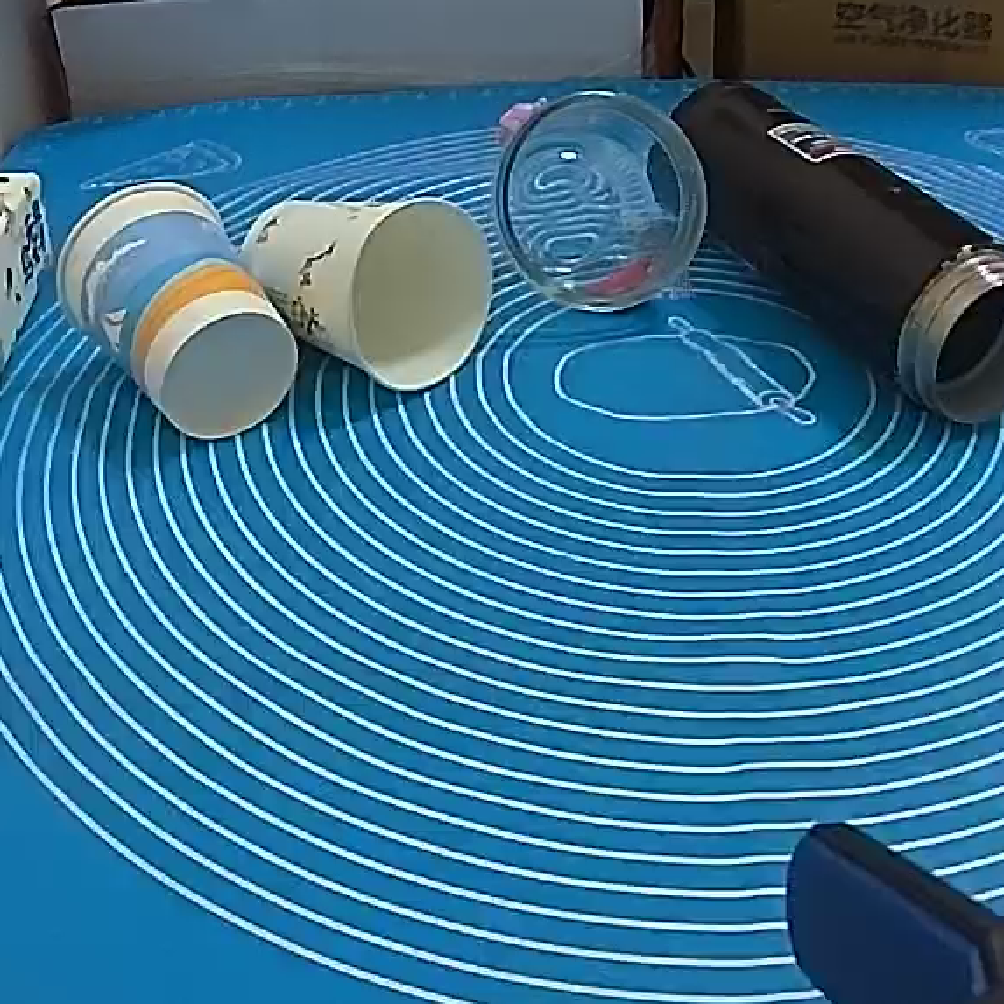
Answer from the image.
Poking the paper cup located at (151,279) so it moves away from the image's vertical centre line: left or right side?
right
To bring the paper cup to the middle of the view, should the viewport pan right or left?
left
